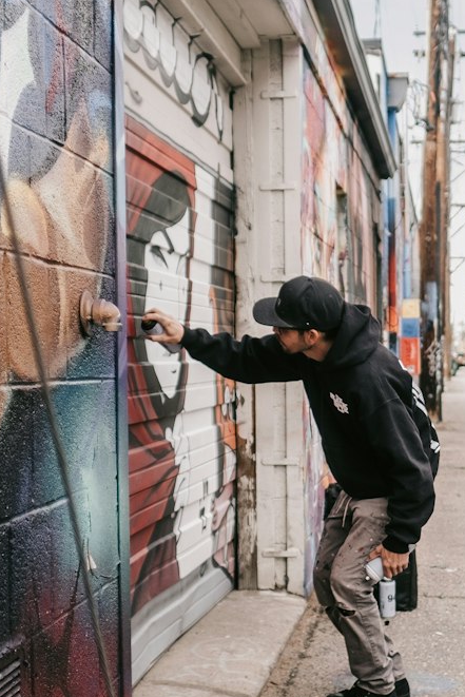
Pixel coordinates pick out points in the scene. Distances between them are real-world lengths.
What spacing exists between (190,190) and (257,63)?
59.3 inches

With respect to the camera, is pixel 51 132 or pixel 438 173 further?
pixel 438 173

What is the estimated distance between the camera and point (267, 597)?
682 centimetres

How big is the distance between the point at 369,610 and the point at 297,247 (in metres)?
2.74

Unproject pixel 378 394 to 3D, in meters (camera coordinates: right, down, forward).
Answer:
(0.55, 0.17, 4.48)

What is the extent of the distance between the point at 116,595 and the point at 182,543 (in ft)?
8.56

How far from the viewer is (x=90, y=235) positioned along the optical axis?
10.00ft

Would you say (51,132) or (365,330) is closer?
(51,132)

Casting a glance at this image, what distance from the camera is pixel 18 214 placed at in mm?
2529

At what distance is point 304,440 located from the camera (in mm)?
7066

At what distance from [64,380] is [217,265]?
149 inches

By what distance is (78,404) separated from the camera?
2.97m

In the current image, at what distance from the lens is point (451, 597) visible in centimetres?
695

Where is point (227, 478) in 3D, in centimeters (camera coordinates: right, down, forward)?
(-3, 73, 678)

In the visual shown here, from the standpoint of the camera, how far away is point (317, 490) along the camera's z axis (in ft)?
25.8

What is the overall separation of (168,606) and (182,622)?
328 millimetres

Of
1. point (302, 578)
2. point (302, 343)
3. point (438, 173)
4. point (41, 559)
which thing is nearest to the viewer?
point (41, 559)

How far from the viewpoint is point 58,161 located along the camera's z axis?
2802 millimetres

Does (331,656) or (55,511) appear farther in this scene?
(331,656)

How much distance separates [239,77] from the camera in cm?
691

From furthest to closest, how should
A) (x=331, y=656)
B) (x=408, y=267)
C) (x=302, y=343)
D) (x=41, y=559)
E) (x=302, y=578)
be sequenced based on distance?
(x=408, y=267) → (x=302, y=578) → (x=331, y=656) → (x=302, y=343) → (x=41, y=559)

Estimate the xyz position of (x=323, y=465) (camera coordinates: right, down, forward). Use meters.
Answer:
(0.65, 0.82, 8.51)

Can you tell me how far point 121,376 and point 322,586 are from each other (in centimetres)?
202
